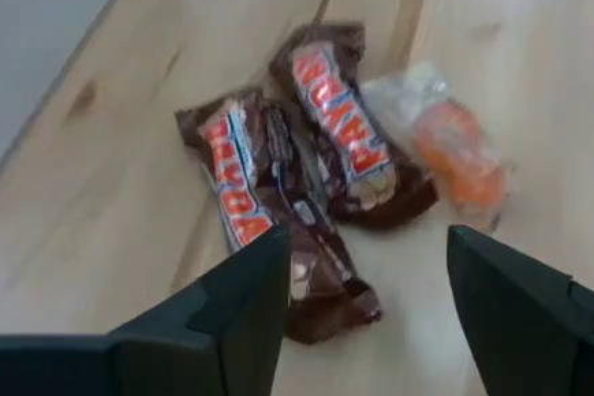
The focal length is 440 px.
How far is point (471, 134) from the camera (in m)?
0.16
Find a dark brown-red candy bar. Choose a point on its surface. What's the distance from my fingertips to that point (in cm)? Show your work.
Where the fingertips would meet: at (371, 243), depth ~ 11.0 cm
Dark brown-red candy bar: at (234, 129), depth ~ 15.3 cm
Forward = object depth - fingertip depth = 15.3 - 11.0 = 4.3 cm
Right of the fingertips ~ -4.3 cm
Down from the fingertips ~ -3.2 cm
Total distance = sqrt(forward**2 + right**2 + down**2) = sqrt(4.3**2 + (-4.3)**2 + (-3.2)**2) = 6.9 cm
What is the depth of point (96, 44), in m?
0.20
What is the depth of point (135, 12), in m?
0.21
